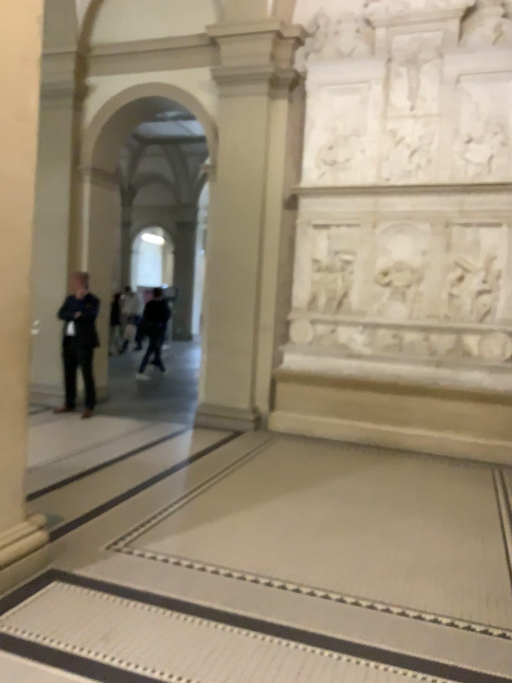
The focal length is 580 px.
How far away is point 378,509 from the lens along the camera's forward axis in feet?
14.3

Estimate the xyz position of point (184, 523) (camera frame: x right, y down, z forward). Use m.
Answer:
(-0.50, 1.25, 3.94)

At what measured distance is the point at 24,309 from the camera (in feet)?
10.2

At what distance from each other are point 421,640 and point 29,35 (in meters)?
3.55

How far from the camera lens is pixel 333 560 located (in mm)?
3479

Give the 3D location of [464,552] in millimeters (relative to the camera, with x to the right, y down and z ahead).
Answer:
(1331, 1369, 3711)

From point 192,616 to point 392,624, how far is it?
977mm

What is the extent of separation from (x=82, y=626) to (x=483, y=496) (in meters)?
3.46

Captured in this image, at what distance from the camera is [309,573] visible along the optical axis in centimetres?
330

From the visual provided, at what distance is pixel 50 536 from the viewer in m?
3.47

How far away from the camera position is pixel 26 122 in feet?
9.62

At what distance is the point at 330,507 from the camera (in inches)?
172

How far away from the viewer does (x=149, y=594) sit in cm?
294

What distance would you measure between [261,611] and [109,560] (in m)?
0.98

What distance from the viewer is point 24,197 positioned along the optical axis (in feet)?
9.71

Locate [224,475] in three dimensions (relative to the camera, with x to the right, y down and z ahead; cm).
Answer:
(-29, 117, 498)
